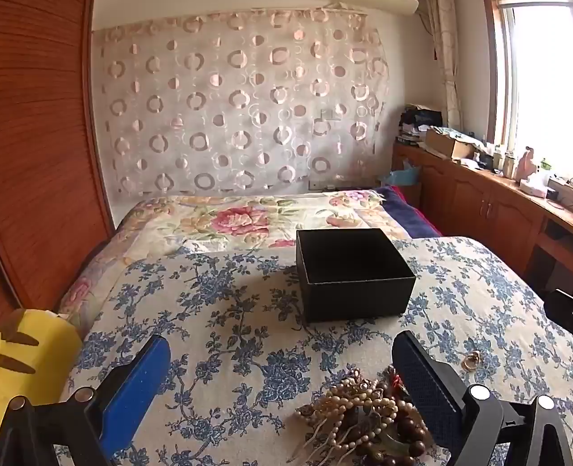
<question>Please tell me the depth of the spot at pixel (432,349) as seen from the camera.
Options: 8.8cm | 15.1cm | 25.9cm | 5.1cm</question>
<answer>25.9cm</answer>
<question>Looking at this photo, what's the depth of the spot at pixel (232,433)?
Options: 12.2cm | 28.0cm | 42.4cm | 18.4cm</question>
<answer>18.4cm</answer>
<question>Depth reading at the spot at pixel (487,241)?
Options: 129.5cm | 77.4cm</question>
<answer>129.5cm</answer>
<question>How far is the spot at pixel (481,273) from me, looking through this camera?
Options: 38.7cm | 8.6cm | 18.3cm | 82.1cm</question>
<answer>38.7cm</answer>
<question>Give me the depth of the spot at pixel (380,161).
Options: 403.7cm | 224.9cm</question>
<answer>224.9cm</answer>
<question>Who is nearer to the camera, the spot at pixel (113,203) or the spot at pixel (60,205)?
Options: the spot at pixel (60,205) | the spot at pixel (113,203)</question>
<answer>the spot at pixel (60,205)</answer>
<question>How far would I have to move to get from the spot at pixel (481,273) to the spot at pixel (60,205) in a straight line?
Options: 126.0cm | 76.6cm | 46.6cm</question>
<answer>126.0cm</answer>
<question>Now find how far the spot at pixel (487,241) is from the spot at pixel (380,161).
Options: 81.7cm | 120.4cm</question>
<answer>120.4cm</answer>
